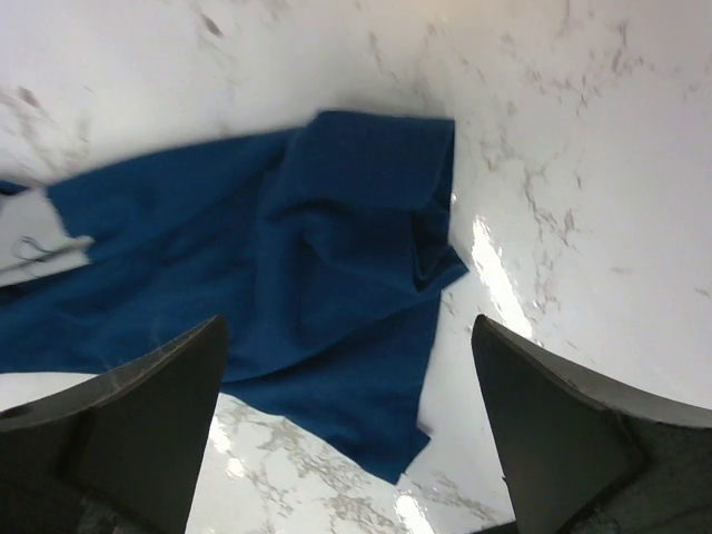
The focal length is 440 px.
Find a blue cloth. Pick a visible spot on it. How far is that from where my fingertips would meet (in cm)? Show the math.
Where the fingertips would meet: at (348, 329), depth ≈ 14.9 cm
Blue cloth: at (305, 234), depth ≈ 23.0 cm
Ahead = object depth - fingertip depth = 23.0 - 14.9 = 8.1 cm
Right of the fingertips ≈ -2.4 cm
Down from the fingertips ≈ -3.9 cm
Total distance = √(ahead² + right² + down²) = √(8.1² + (-2.4)² + (-3.9)²) = 9.3 cm
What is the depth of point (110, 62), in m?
0.256
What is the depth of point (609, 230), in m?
0.238
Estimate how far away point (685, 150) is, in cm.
22.4
